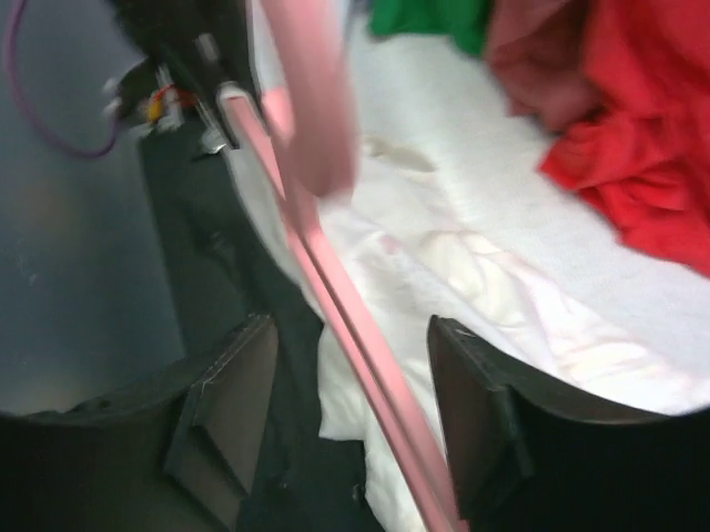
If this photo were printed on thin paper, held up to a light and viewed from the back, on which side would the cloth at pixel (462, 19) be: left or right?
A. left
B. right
A. left
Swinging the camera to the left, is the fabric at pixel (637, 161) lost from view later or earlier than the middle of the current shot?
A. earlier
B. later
A. earlier
